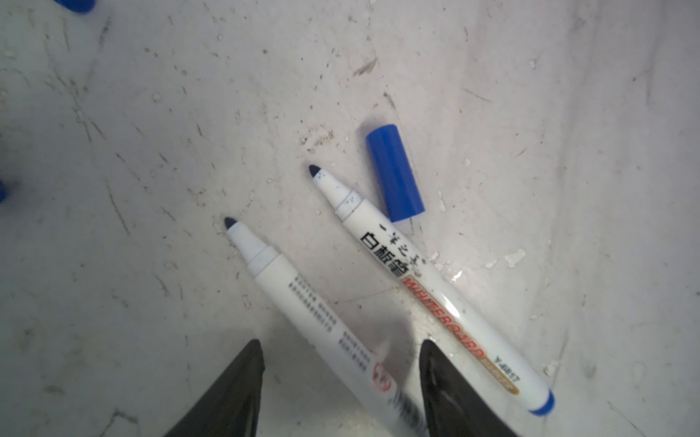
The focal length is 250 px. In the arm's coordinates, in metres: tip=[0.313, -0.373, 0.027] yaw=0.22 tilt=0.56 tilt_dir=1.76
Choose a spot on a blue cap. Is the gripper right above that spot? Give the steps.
Blue cap: at (392, 167)
Going straight down, the gripper lands at: (341, 357)
Gap right in the image ≈ 0.019 m
Gap up in the image ≈ 0.067 m
Image right, in the arm's axes = (cos(yaw), sin(yaw)) = (cos(0.22), sin(0.22)) = (0.976, 0.218)
Image up, in the arm's axes = (-sin(yaw), cos(yaw)) = (-0.218, 0.976)
Move = gap right × image right + gap up × image up = 0.019 × (0.976, 0.218) + 0.067 × (-0.218, 0.976) = (0.004, 0.070) m
New position = tip + move = (0.313, -0.373) + (0.004, 0.070) = (0.317, -0.303) m
Length of the move = √(0.004² + 0.070²) = 0.070 m
Lined up (within 0.02 m)? 0.070 ≥ 0.02, so no
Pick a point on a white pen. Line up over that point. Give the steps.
White pen: at (346, 355)
Going straight down, the gripper lands at: (341, 357)
Gap right in the image ≈ 0.002 m
Gap up in the image ≈ 0.004 m
Image right, in the arm's axes = (cos(yaw), sin(yaw)) = (cos(0.22), sin(0.22)) = (0.976, 0.218)
Image up, in the arm's axes = (-sin(yaw), cos(yaw)) = (-0.218, 0.976)
Move = gap right × image right + gap up × image up = 0.002 × (0.976, 0.218) + 0.004 × (-0.218, 0.976) = (0.001, 0.004) m
New position = tip + move = (0.313, -0.373) + (0.001, 0.004) = (0.314, -0.369) m
Length of the move = √(0.001² + 0.004²) = 0.004 m
Lined up to begin with (within 0.02 m)? 0.004 < 0.02, so yes
